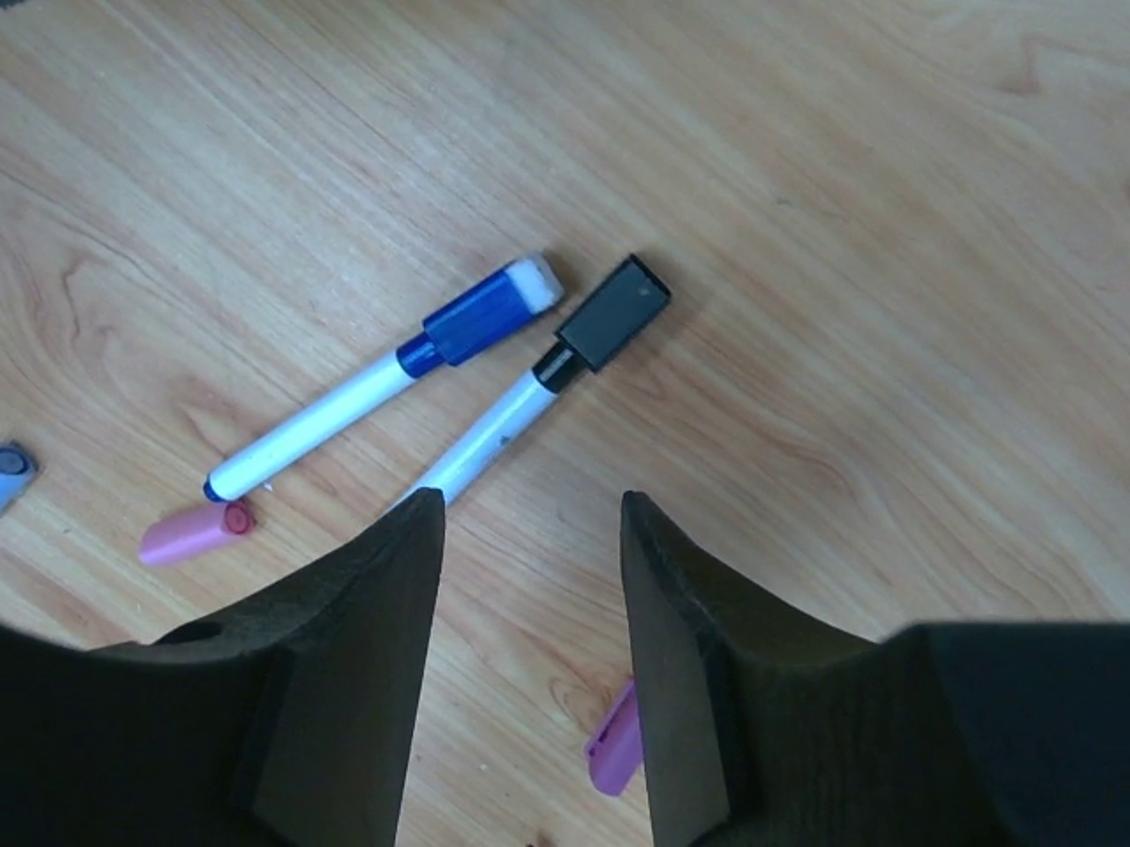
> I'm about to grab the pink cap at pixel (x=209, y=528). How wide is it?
about 1.2 cm
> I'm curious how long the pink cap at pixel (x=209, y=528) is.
about 3.3 cm
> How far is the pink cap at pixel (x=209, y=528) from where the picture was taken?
about 18.3 cm
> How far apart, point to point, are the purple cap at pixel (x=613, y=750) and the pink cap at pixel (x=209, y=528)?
about 12.4 cm
